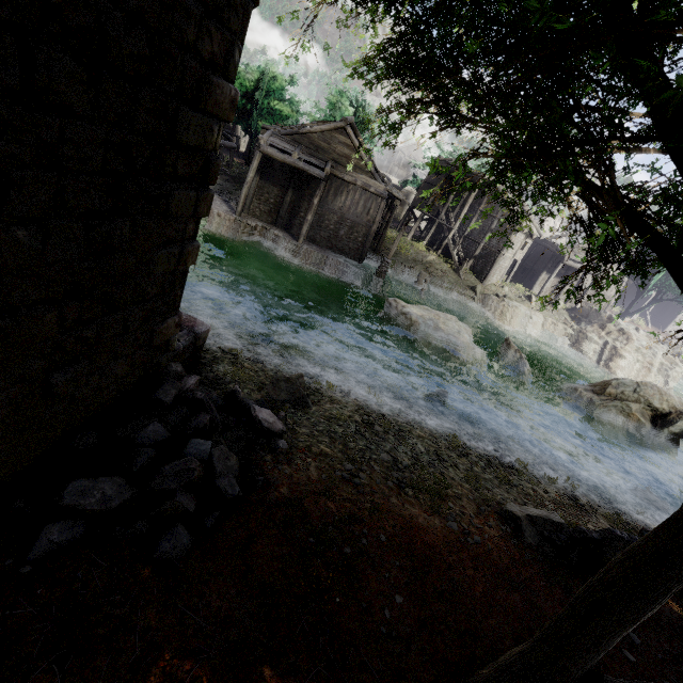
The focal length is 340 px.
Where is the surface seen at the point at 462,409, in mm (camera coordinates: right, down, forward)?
(5038, 2818, 14203)

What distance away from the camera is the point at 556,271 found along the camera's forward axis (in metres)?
37.4

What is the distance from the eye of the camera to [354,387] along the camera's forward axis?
38.3 ft

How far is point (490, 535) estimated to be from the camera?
21.6ft

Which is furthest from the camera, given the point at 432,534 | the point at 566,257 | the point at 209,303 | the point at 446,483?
the point at 566,257

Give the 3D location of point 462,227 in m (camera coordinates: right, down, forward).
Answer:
(13.37, -12.54, 37.69)

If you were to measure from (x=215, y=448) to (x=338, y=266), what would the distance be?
21487mm

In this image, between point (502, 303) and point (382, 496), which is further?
point (502, 303)

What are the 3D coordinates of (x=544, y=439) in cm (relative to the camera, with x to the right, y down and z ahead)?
(909, 437, 1527)

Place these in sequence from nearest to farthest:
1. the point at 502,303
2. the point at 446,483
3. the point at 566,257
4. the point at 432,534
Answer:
the point at 432,534, the point at 446,483, the point at 502,303, the point at 566,257

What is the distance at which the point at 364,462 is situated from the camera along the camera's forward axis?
741 cm

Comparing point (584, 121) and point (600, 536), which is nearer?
point (584, 121)

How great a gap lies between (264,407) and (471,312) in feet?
85.8

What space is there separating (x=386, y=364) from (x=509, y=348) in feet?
34.7

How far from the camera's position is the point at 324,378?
11.5 m

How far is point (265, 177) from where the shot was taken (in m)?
25.1

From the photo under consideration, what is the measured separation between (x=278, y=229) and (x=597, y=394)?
75.9 ft

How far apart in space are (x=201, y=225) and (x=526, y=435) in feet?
75.9

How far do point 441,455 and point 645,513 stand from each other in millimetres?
8275

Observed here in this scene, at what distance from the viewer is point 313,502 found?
5.63m

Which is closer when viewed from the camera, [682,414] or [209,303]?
[209,303]

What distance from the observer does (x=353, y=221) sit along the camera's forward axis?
87.6ft

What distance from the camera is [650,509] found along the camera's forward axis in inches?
476
